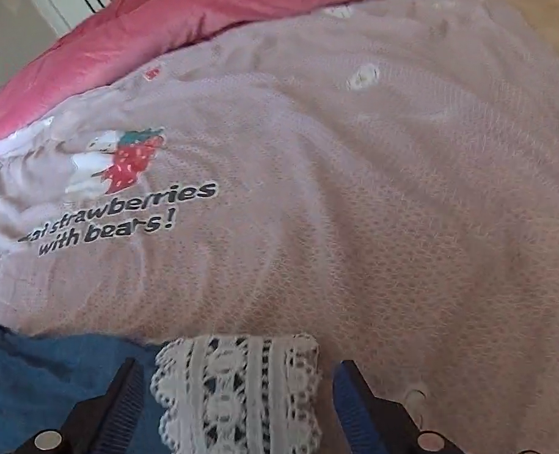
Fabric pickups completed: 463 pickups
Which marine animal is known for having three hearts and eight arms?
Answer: The octopus
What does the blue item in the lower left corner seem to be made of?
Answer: The blue item seems to be made of woven fabric resembling denim.
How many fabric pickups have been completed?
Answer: A total of 463 fabric pickups have been completed.
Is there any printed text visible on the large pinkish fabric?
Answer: Yes, there is dark printed text on the large pinkish fabric.
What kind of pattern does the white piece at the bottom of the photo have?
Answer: It has an openwork pattern with rows of small holes and scalloped edges.
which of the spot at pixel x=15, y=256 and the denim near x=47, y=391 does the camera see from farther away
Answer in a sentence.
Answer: The more distant is the spot at pixel x=15, y=256.
